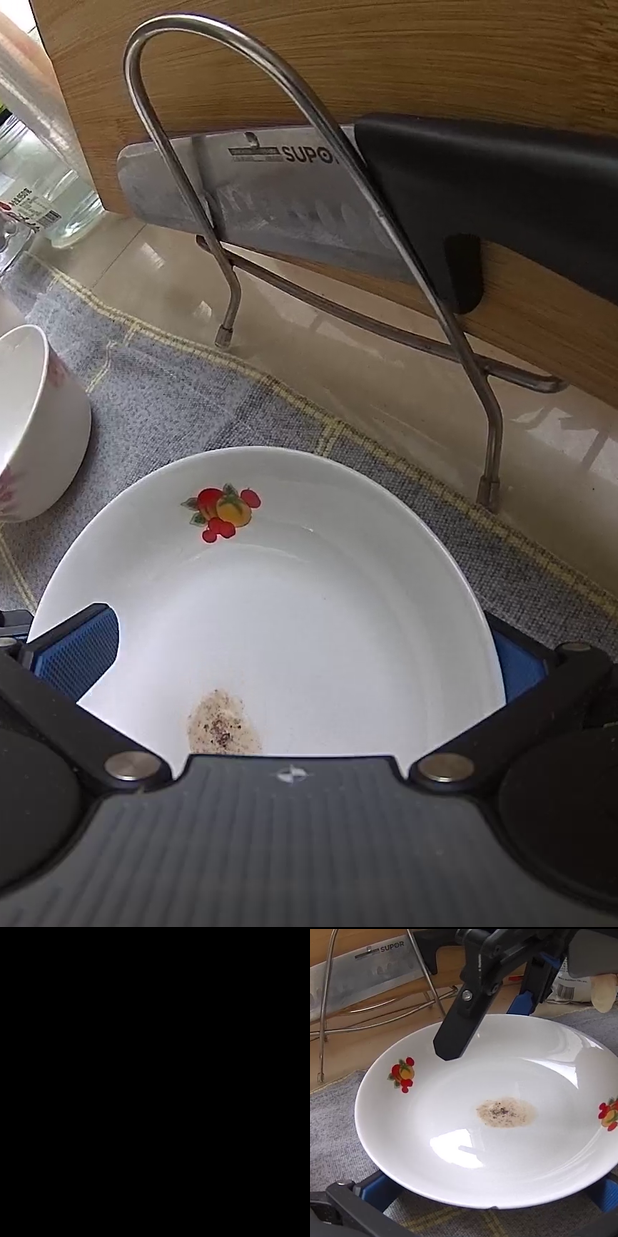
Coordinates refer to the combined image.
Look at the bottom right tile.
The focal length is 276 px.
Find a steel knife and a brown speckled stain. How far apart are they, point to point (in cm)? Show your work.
Steel knife: at (350, 976), depth ≈ 20.0 cm
Brown speckled stain: at (506, 1112), depth ≈ 18.0 cm
Offset in the image plane ≈ 17.7 cm
Depth offset = 20.0 - 18.0 = 2.0 cm
Total distance = sqrt(offset in the image plane^2 + depth offset^2) = sqrt(17.7^2 + 2.0^2) = 17.8 cm
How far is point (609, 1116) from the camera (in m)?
0.158
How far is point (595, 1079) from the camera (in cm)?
18.1
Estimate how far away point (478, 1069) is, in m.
0.207
